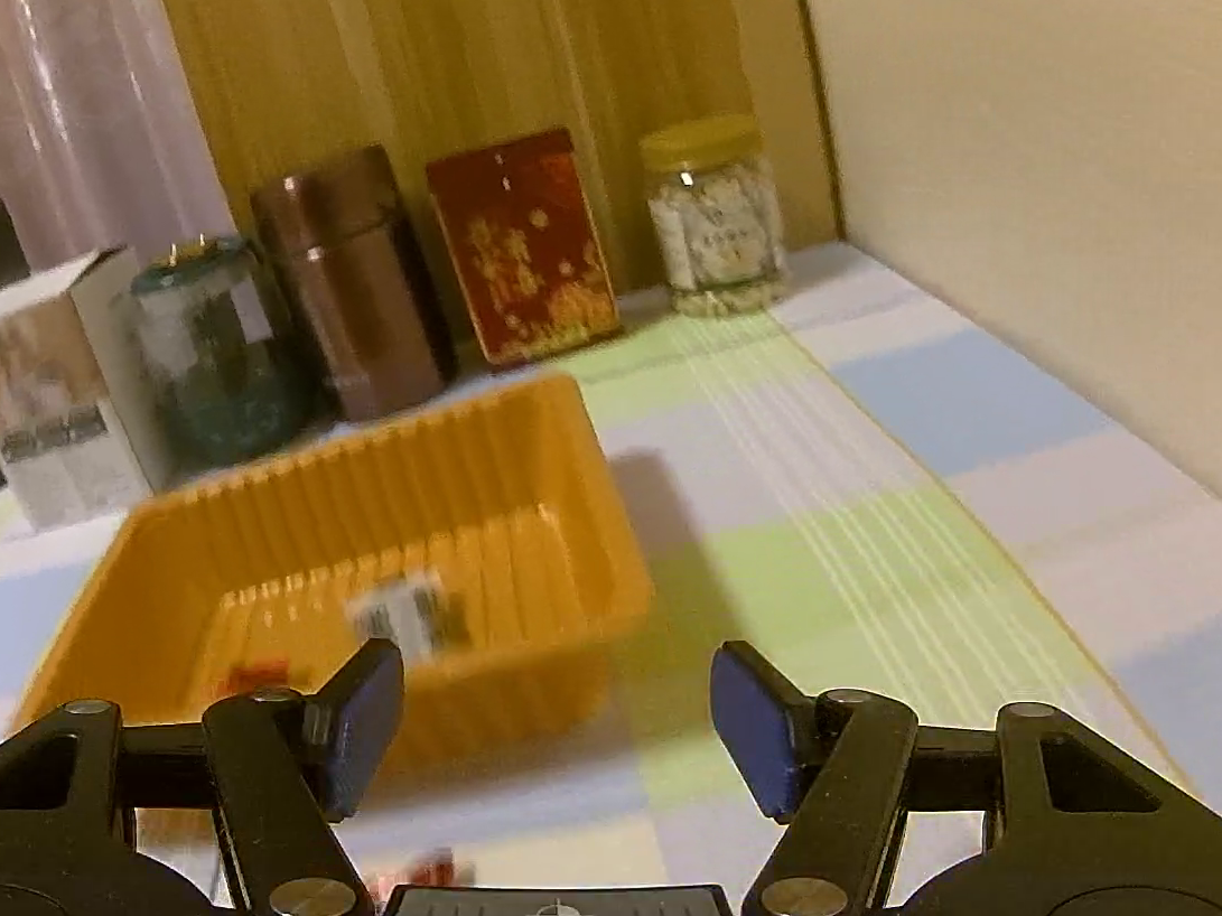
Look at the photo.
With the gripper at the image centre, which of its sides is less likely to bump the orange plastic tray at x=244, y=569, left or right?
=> Right
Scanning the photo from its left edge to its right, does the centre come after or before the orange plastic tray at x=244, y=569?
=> After
